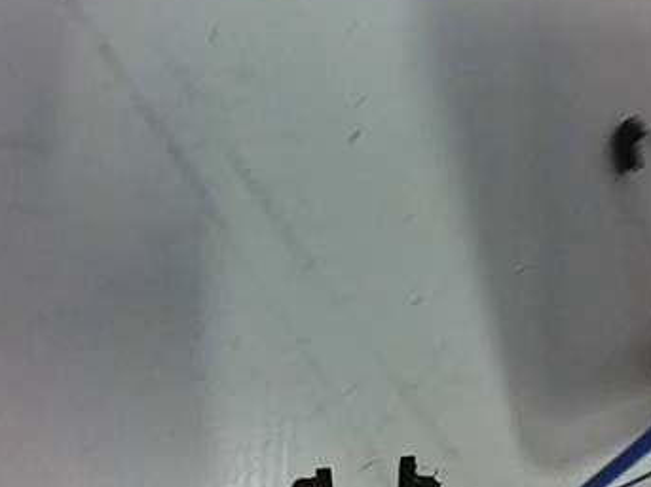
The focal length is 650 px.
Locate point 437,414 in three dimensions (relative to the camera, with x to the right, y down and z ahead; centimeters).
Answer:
(4.0, 6.3, 23.1)

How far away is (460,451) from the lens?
23.1 centimetres

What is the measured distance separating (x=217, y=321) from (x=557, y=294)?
135 millimetres

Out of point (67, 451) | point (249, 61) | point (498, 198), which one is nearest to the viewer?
point (67, 451)

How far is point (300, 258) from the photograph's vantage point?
224 millimetres

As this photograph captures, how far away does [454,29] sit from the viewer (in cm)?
25.4

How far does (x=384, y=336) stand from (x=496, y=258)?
0.181 ft

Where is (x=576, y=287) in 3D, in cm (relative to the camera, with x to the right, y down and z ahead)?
(10.3, 2.0, 25.4)

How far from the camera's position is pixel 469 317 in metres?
0.239

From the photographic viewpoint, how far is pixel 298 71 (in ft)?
0.763

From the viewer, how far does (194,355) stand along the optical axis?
0.211 metres

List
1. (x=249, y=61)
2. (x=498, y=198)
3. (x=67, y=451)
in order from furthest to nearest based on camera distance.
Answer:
(x=498, y=198) → (x=249, y=61) → (x=67, y=451)

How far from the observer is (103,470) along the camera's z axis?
0.198 m

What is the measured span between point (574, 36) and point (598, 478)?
19.3 centimetres

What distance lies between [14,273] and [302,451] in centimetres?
11.3

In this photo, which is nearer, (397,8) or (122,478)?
(122,478)

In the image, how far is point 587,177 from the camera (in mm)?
263

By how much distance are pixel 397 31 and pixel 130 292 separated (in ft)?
0.468

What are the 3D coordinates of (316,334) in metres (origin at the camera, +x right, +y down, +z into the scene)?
(-0.003, 0.031, 0.222)

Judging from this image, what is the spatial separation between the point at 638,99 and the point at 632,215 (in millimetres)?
59

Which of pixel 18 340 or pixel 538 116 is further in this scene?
pixel 538 116

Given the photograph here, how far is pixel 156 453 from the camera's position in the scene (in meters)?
0.203

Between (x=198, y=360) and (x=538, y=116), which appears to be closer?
(x=198, y=360)
